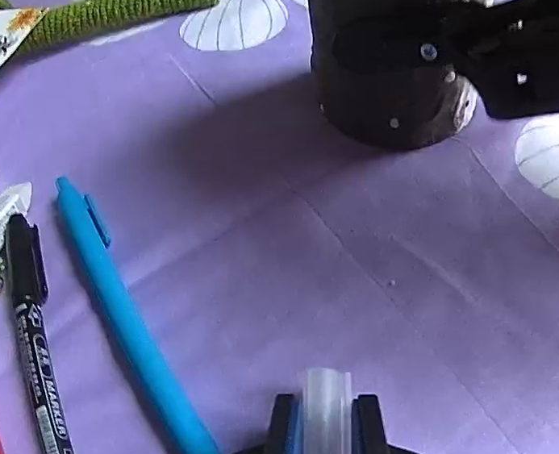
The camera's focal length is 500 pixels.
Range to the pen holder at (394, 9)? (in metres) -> around 0.139m
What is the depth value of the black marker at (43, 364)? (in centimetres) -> around 14.4cm
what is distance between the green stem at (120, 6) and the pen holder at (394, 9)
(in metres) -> around 0.200m
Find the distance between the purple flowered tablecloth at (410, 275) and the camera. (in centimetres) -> around 15.3cm
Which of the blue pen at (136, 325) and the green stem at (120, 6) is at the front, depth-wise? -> the blue pen
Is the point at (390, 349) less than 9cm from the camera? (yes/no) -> no
